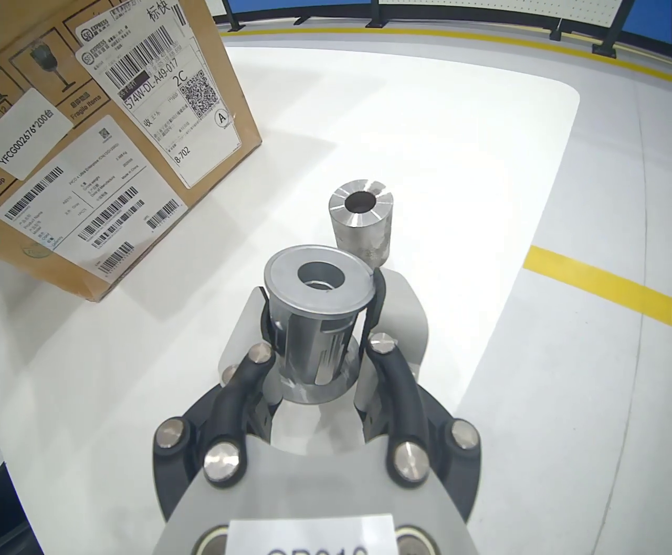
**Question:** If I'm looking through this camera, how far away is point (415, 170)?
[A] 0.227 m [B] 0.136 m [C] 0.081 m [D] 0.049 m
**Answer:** [A]

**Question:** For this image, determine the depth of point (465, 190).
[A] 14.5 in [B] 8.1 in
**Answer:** [B]

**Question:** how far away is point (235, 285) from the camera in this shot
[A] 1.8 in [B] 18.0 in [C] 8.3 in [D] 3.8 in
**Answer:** [C]

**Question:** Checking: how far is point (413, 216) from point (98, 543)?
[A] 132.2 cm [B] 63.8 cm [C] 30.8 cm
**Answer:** [C]

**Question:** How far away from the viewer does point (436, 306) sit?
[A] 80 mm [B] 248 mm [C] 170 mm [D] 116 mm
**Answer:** [C]

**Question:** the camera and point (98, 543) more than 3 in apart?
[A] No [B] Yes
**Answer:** [B]

